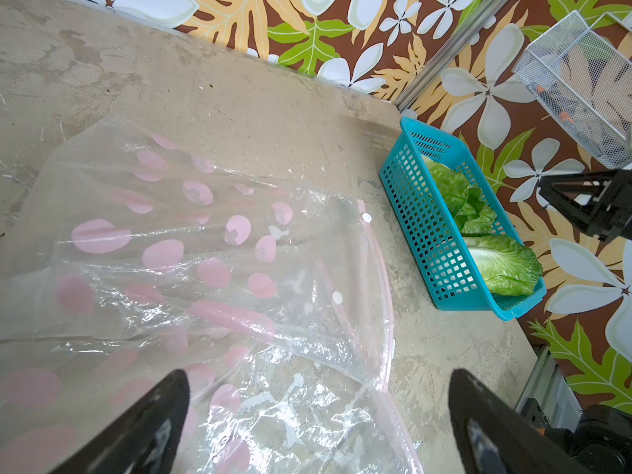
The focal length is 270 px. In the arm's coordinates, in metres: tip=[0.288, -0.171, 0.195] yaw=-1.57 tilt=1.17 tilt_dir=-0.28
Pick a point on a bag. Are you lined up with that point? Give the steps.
Bag: pixel (190, 255)
Where the gripper would land, going straight down: (203, 414)
Gap right in the picture ≈ -0.045 m
Gap up in the picture ≈ 0.128 m
Picture right, in the arm's axes = (cos(yaw), sin(yaw)) = (cos(-1.57), sin(-1.57)) = (0.001, -1.000)
Picture up, in the arm's axes = (-sin(yaw), cos(yaw)) = (1.000, 0.001)
Move = gap right × picture right + gap up × picture up = -0.045 × (0.001, -1.000) + 0.128 × (1.000, 0.001) = (0.128, 0.045) m
New position = tip + move = (0.288, -0.171) + (0.128, 0.045) = (0.416, -0.126) m
Distance to move = √(0.128² + 0.045²) = 0.136 m
Lined up (within 0.02 m)? 0.136 ≥ 0.02, so no
